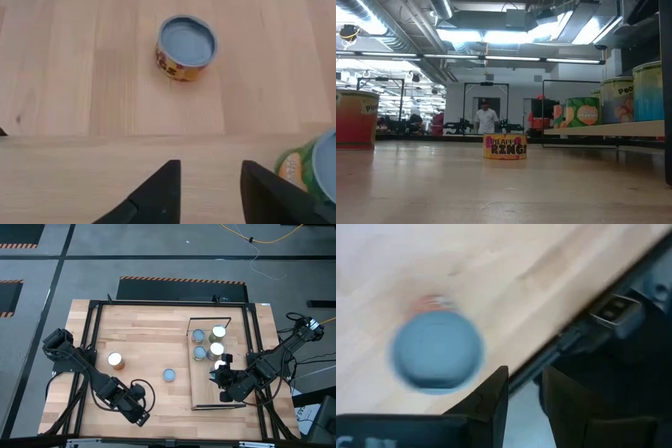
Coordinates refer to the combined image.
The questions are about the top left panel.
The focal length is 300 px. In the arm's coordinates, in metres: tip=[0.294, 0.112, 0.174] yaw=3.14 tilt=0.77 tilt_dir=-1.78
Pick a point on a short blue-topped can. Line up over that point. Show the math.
Short blue-topped can: pixel (186, 46)
Going straight down, the gripper lands at: (155, 223)
Gap right in the picture ≈ 0.023 m
Gap up in the picture ≈ 0.177 m
Picture right, in the arm's axes = (cos(yaw), sin(yaw)) = (cos(3.14), sin(3.14)) = (-1.000, 0.002)
Picture up, in the arm's axes = (-sin(yaw), cos(yaw)) = (-0.002, -1.000)
Move = gap right × picture right + gap up × picture up = 0.023 × (-1.000, 0.002) + 0.177 × (-0.002, -1.000) = (-0.023, -0.177) m
Goal = tip + move = (0.294, 0.112) + (-0.023, -0.177) = (0.271, -0.065) m
Length of the move = √((-0.023)² + (-0.177)²) = 0.178 m
Lined up already (within 0.02 m)? 0.178 ≥ 0.02, so no
